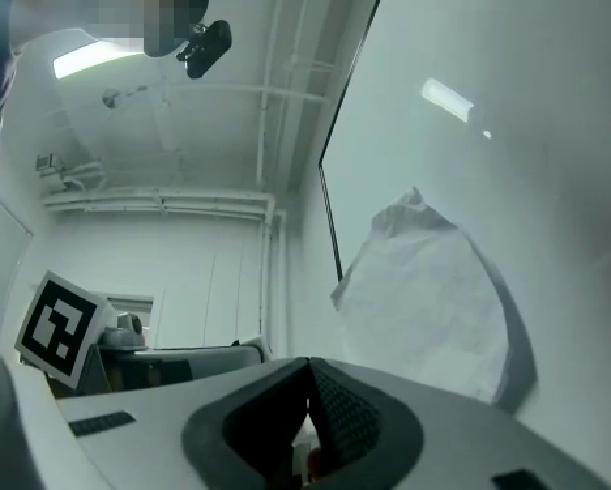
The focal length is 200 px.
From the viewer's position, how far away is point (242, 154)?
98.75 inches

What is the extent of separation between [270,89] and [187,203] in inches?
60.77

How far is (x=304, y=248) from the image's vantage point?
2202mm

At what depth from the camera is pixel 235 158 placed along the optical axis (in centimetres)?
253.9

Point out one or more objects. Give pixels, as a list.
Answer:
- whiteboard (564,123)

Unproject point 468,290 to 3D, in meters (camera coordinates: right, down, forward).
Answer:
(0.111, 0.030, 0.109)

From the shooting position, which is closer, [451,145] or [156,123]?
[451,145]

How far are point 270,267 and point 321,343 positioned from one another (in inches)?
41.87

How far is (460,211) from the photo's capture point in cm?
14.1

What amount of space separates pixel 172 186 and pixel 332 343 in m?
2.923

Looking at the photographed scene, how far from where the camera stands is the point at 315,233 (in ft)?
5.952

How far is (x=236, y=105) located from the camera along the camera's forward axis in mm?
1960

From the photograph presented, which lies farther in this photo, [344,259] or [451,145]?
[344,259]

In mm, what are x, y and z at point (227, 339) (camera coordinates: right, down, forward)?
(-738, 879, 1672)

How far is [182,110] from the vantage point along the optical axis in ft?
6.168

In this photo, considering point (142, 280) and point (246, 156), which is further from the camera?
point (246, 156)

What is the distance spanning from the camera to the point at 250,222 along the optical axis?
96.84 inches

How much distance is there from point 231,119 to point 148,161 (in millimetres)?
1388
